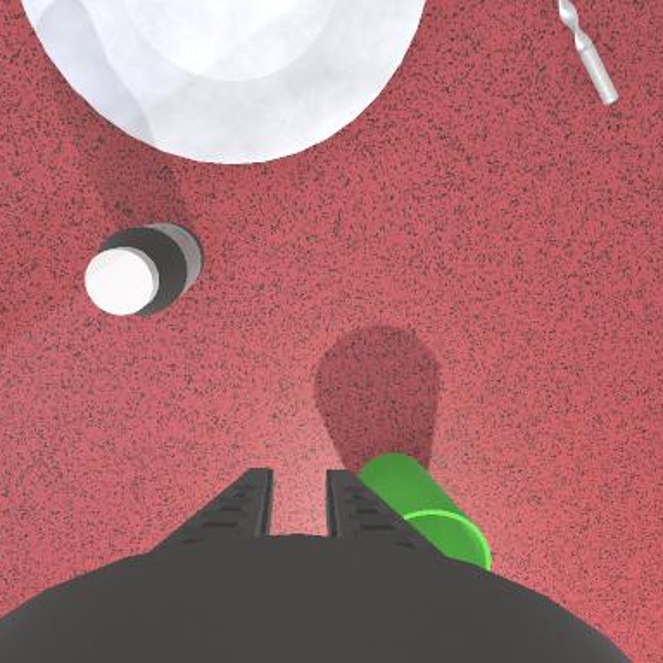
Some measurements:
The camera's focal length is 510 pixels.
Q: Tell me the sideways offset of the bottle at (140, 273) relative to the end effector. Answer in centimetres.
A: 7.3 centimetres left
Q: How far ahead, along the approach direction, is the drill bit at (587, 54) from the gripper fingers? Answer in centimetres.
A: around 24.7 centimetres
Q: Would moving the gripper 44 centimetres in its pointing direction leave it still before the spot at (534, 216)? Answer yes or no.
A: no
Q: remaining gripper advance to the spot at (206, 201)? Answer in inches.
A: around 9.5 inches
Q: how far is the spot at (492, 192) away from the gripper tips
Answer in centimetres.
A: around 29.3 centimetres
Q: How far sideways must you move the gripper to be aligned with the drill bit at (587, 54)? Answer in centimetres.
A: 17.9 centimetres right
